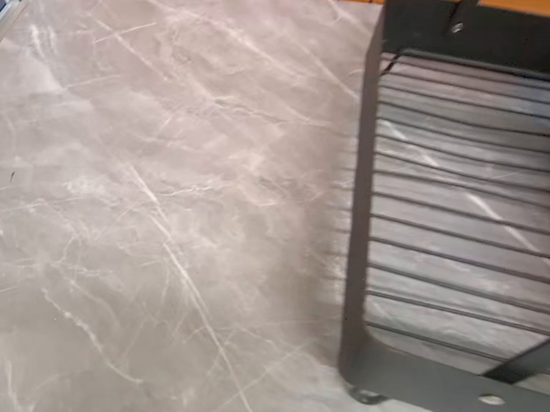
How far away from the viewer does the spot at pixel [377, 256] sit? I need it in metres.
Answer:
0.289 m.
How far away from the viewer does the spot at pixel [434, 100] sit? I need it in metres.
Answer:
0.386 m.
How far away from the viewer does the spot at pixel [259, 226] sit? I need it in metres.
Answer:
0.292 m.
